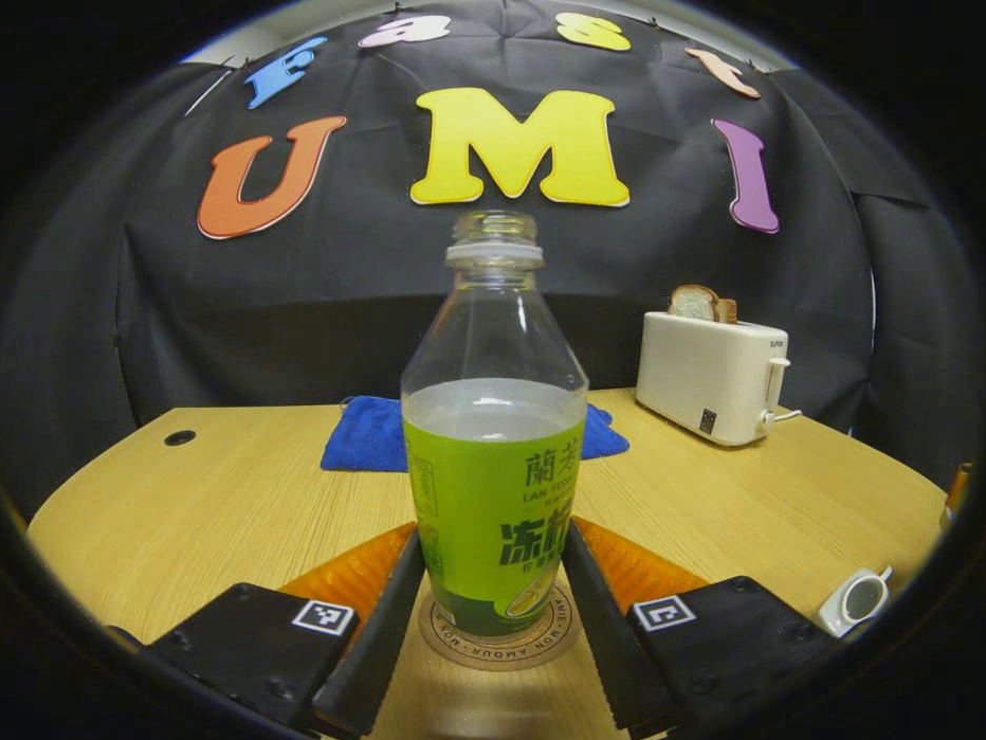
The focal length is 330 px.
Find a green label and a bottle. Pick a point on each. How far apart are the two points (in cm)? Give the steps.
Green label: pixel (492, 488), depth ~ 8.5 cm
Bottle: pixel (492, 379), depth ~ 8.8 cm
Offset across the image ~ 3.3 cm
Depth offset = 8.8 - 8.5 = 0.3 cm
Straight-line distance = sqrt(offset across the image**2 + depth offset**2) = sqrt(3.3**2 + 0.3**2) = 3.3 cm
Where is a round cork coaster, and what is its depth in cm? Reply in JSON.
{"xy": [558, 631], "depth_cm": 12.3}
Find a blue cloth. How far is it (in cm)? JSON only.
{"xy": [365, 448], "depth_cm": 33.2}
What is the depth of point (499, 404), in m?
0.086
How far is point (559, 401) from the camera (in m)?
0.090
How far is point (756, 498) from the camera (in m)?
0.219
